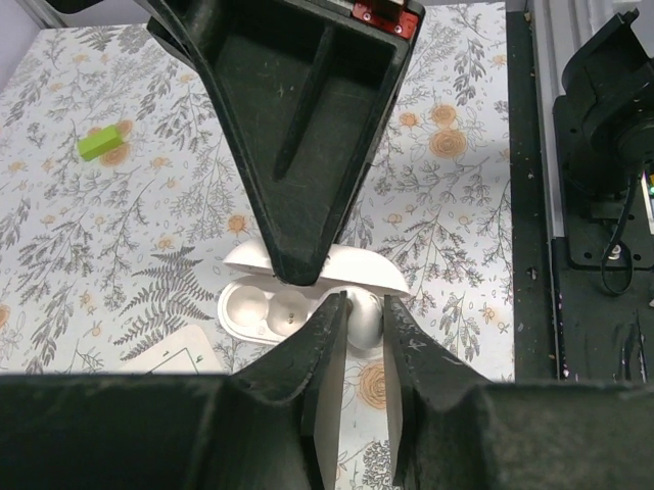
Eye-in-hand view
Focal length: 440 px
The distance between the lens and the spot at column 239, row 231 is 47.2 centimeters.
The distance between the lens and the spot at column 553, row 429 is 3.0 centimeters.
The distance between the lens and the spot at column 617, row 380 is 32.3 centimeters.
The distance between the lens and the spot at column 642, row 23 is 27.1 centimeters.
